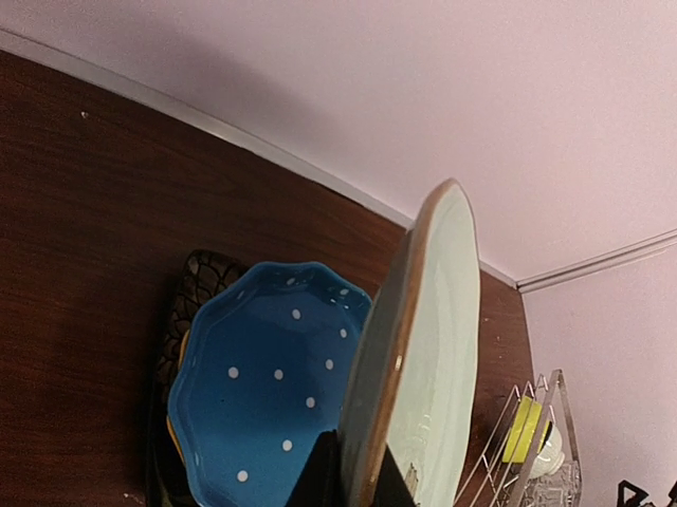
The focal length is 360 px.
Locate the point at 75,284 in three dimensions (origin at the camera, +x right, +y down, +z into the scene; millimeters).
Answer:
(-171, 13, 178)

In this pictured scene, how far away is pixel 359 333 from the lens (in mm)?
283

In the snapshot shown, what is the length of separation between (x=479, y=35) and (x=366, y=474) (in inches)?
12.20

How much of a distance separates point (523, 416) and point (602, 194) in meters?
0.374

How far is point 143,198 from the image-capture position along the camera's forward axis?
0.750ft

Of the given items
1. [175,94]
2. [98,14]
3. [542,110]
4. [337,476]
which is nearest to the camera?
[337,476]

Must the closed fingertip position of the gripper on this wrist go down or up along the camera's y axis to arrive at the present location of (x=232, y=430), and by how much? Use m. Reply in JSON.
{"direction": "down", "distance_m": 0.042}

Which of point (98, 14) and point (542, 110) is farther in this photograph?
point (542, 110)

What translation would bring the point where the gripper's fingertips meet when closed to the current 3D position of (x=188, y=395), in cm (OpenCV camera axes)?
(-8.6, 1.7, 7.6)

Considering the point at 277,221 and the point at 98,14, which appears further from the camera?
the point at 277,221

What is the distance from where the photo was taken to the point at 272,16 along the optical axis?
21.7 centimetres

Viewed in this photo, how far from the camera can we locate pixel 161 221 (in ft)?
0.772

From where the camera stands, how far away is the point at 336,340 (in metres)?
0.264

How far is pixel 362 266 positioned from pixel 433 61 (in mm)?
223

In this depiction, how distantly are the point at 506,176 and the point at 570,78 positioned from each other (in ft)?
0.560

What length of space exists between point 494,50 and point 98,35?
33.1cm

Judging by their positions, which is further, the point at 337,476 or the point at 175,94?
the point at 175,94

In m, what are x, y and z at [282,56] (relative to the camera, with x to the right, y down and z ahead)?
(-0.053, -0.170, 0.253)

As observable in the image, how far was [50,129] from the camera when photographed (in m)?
0.180

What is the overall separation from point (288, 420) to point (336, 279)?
0.107 meters

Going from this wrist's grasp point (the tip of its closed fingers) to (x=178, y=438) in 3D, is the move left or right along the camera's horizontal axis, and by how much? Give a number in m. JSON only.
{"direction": "left", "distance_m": 0.088}

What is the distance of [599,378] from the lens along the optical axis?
2.181ft

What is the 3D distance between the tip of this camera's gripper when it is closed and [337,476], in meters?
0.022

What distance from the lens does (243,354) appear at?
0.204m

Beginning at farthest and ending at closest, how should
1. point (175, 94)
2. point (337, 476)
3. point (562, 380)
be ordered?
point (562, 380) > point (175, 94) > point (337, 476)

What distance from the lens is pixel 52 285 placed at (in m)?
0.166

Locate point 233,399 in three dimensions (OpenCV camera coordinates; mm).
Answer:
(-66, 79, 189)
